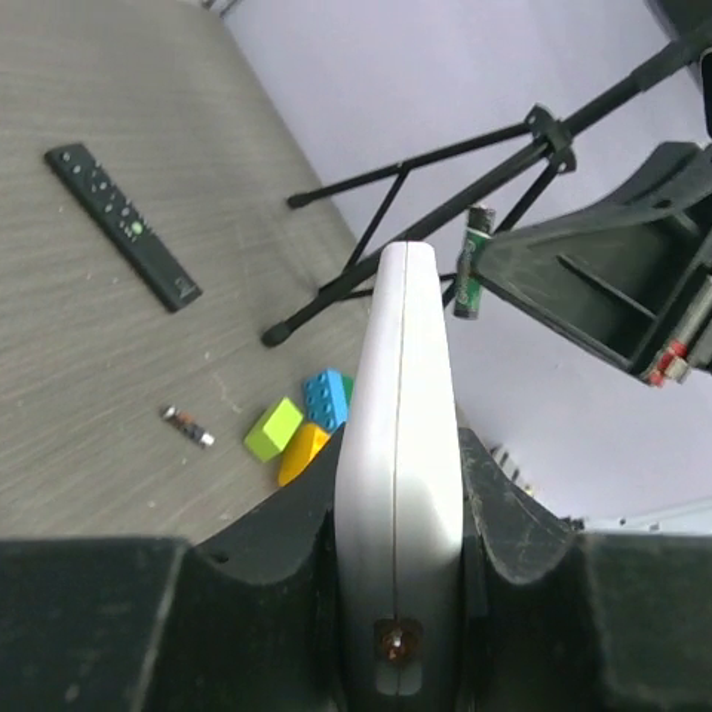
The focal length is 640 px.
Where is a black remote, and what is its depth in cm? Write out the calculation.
Location: (79, 171)
Edge pixels: (60, 147), (188, 303)
Span in pixels = √((188 − 60)² + (303 − 147)²) = 202 px
Real span ≈ 14.9 cm
Depth = focal length × real span ÷ span in pixels = 640 × 14.9 ÷ 202 = 47.2 cm
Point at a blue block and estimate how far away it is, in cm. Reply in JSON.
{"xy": [324, 386], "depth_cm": 60.2}
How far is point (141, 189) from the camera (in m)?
0.563
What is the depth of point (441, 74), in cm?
80.4
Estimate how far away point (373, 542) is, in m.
0.083
